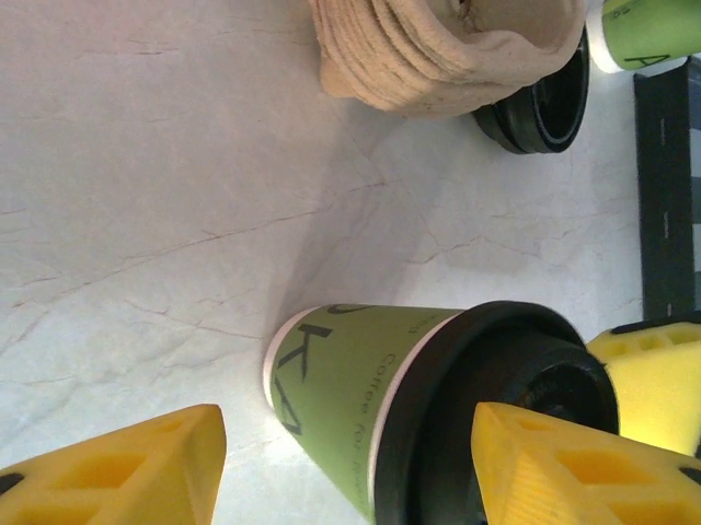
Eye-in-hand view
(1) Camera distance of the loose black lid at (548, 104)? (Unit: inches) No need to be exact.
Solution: around 11 in
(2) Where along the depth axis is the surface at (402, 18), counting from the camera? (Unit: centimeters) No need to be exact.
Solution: around 14 cm
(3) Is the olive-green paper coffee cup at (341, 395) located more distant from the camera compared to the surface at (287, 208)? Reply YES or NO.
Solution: NO
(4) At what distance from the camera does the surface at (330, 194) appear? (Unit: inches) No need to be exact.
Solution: around 9 in
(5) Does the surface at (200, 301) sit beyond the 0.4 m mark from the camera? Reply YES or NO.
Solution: NO
